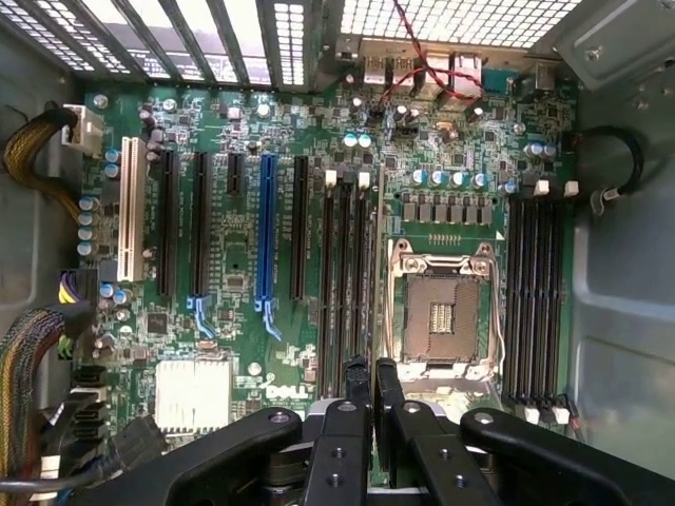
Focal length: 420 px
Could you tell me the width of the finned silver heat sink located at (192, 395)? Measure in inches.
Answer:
approximately 1.7 inches
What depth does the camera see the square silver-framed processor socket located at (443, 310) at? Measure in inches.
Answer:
approximately 10.8 inches
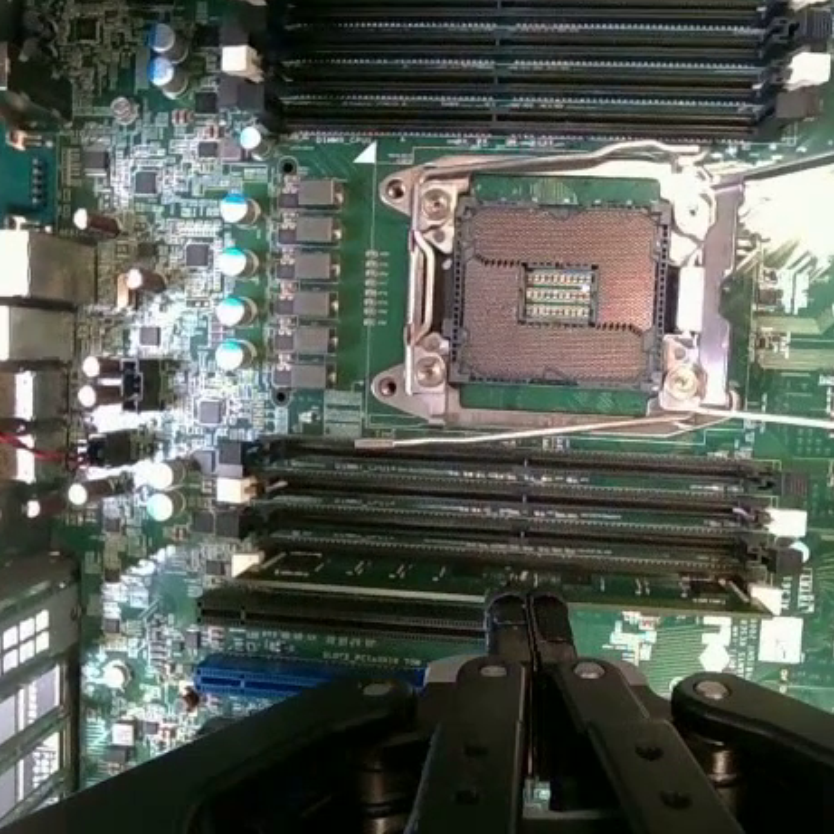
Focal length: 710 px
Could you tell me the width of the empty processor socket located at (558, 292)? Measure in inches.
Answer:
approximately 2.3 inches
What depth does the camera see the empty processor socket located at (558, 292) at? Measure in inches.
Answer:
approximately 7.8 inches
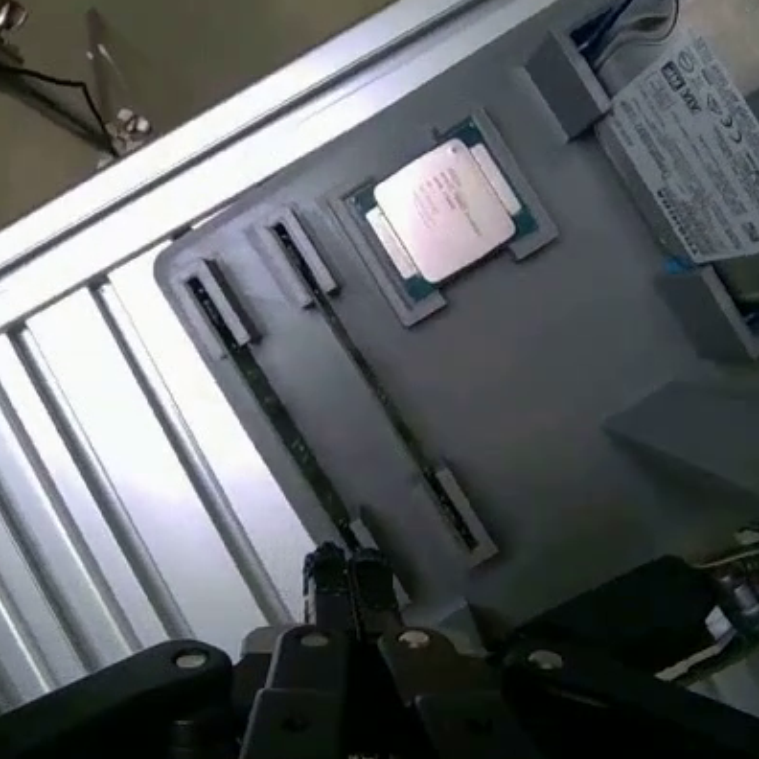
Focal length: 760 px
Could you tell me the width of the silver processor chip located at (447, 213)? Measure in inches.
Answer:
approximately 1.6 inches
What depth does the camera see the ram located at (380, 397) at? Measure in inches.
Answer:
approximately 11.2 inches
